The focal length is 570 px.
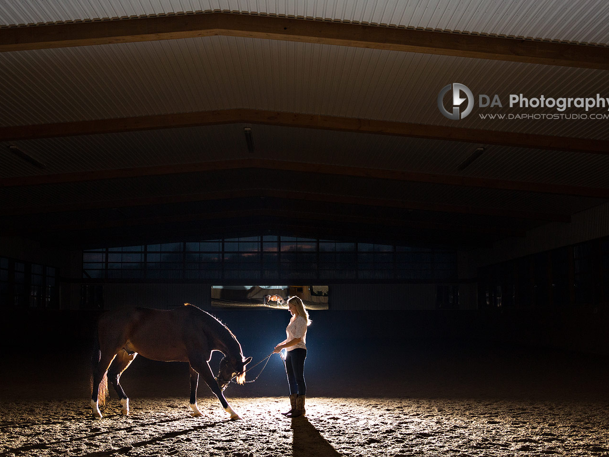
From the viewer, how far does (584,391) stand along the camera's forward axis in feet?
31.2

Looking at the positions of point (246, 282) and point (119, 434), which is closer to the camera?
point (119, 434)

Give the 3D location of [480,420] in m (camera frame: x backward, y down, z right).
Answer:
(-6.87, 2.30, 2.11)

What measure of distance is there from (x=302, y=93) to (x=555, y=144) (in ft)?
17.5

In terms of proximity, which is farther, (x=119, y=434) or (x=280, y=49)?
(x=280, y=49)

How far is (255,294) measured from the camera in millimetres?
28693

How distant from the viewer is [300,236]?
29249 mm

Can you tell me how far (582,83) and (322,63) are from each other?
4.32m

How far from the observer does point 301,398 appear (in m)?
7.03

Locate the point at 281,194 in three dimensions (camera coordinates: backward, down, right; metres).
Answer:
(-20.15, -1.20, -0.80)

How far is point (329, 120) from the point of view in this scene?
1175 cm

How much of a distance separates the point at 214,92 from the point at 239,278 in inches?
740

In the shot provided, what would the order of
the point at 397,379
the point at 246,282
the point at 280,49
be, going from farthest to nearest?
1. the point at 246,282
2. the point at 397,379
3. the point at 280,49

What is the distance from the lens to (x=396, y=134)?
11.8m

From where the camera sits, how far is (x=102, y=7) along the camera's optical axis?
7.72 m

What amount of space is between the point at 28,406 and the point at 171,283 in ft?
69.8

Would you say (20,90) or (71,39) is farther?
(20,90)

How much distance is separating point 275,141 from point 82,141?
451cm

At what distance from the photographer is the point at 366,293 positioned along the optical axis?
95.7 feet

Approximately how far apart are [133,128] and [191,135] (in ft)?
6.33

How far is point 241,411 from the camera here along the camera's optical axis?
7.50 meters

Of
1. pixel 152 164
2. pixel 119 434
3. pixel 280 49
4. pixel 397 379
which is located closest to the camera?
pixel 119 434

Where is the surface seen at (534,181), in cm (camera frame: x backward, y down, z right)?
(-1550, -128, 621)
